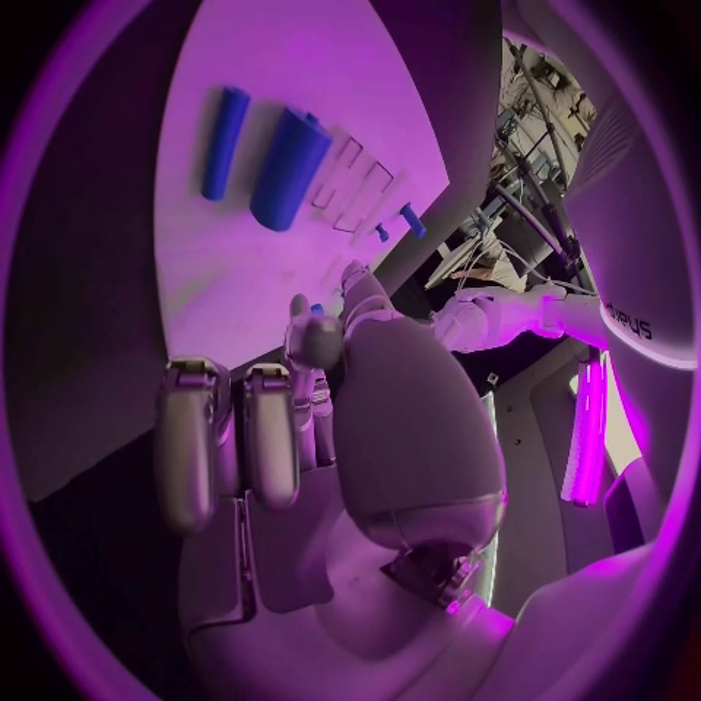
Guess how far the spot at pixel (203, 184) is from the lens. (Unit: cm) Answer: 7.7 cm.
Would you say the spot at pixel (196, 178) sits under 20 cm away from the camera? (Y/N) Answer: Y.
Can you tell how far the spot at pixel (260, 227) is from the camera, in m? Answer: 0.143 m.
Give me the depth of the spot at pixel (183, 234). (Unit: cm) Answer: 9.6 cm.
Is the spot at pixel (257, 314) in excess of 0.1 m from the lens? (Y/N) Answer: Y.
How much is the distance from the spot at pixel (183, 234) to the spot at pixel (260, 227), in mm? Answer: 63 mm.
